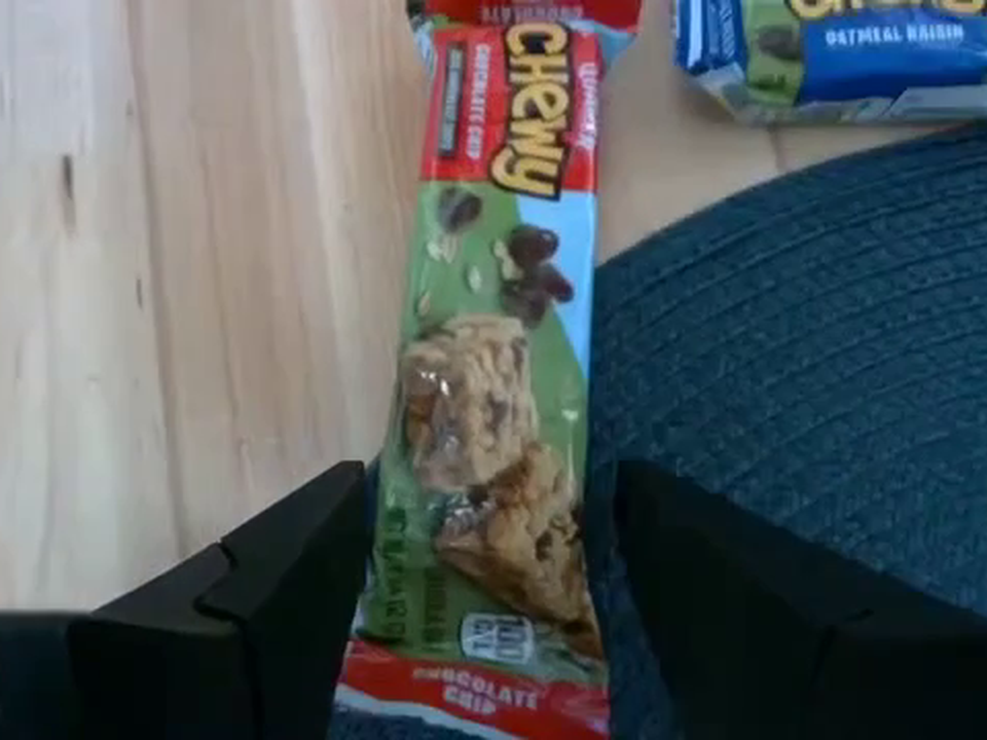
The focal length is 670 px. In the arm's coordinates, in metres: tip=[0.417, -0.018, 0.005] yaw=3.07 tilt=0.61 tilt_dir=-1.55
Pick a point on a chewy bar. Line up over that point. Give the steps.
Chewy bar: pixel (478, 648)
Where the gripper would land: (496, 493)
Error right in the image: about -0.003 m
Error up in the image: about -0.022 m
Image right, in the arm's axes = (cos(yaw), sin(yaw)) = (cos(3.07), sin(3.07)) = (-0.997, 0.072)
Image up, in the arm's axes = (-sin(yaw), cos(yaw)) = (-0.072, -0.997)
Move = error right * image right + error up * image up = -0.003 * (-0.997, 0.072) + (-0.022) * (-0.072, -0.997) = (0.005, 0.022) m
Target = tip + move = (0.417, -0.018) + (0.005, 0.022) = (0.422, 0.004) m
Length of the move = sqrt(0.005^2 + 0.022^2) = 0.023 m
Already lined up (within 0.02 m)? 0.023 >= 0.02, so no
